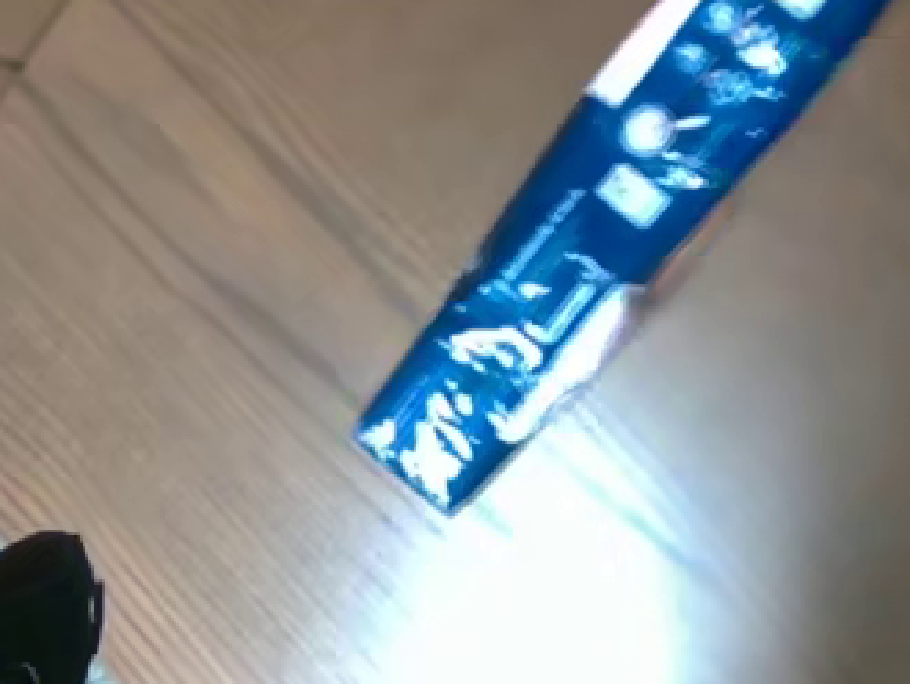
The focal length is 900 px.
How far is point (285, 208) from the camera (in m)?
0.430
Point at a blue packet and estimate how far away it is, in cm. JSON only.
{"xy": [723, 62], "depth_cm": 30.4}
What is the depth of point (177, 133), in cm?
44.6
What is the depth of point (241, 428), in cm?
43.8
